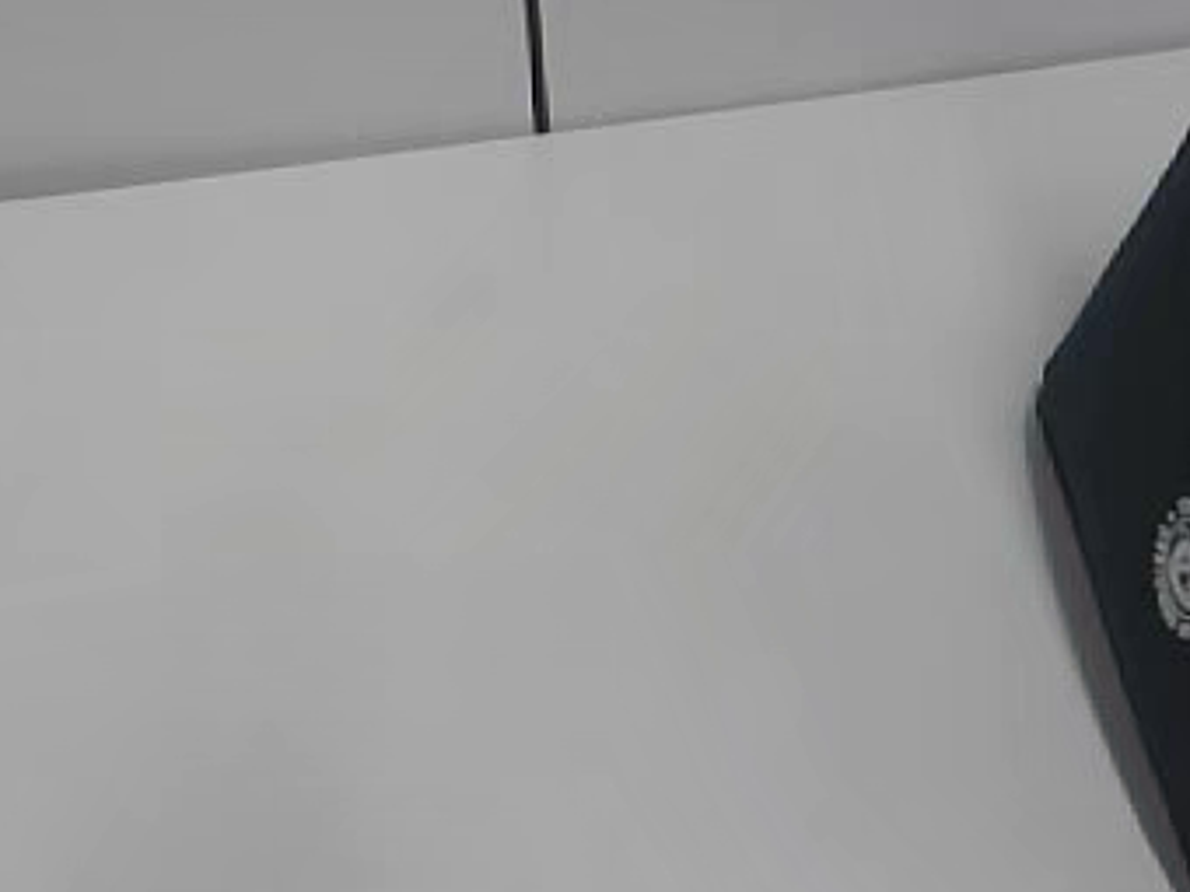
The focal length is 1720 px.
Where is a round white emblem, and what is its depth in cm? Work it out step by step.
Pixel: (1188, 547)
Endpoints: (1188, 498), (1188, 638)
Apparent size = 638 - 498 = 140 px
Real size ≈ 3.5 cm
Depth = focal length * real size / apparent size = 1720 * 3.5 / 140 = 43.0 cm
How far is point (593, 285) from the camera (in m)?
0.642
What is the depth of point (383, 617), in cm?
51.3
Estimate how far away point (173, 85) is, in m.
0.689
